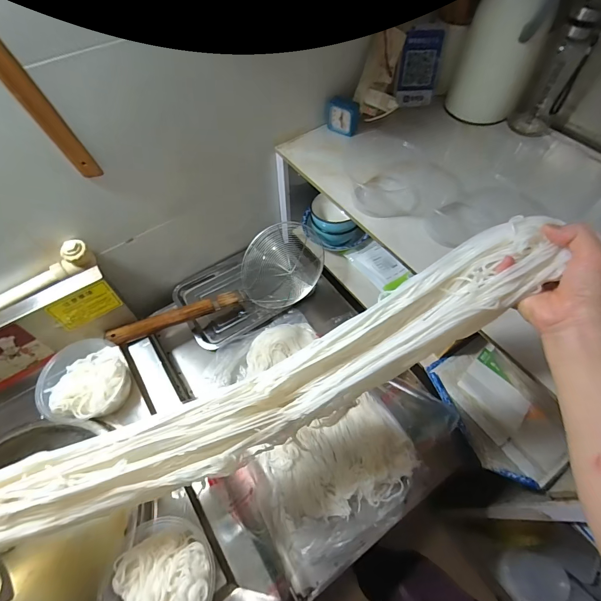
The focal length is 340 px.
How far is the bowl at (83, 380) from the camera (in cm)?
59.6
